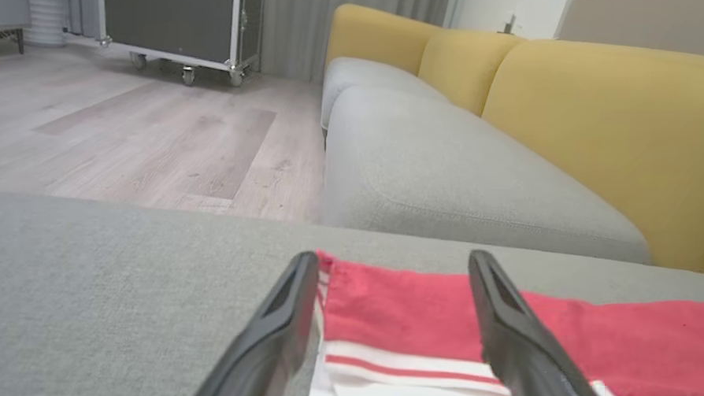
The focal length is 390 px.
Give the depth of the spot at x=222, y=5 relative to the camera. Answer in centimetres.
223.8cm

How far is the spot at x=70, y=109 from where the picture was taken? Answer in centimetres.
163.3cm

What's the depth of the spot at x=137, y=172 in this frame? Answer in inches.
48.3in

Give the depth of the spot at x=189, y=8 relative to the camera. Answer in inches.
88.0in

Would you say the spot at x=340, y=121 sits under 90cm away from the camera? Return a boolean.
false

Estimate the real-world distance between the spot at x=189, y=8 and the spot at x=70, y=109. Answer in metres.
0.936m

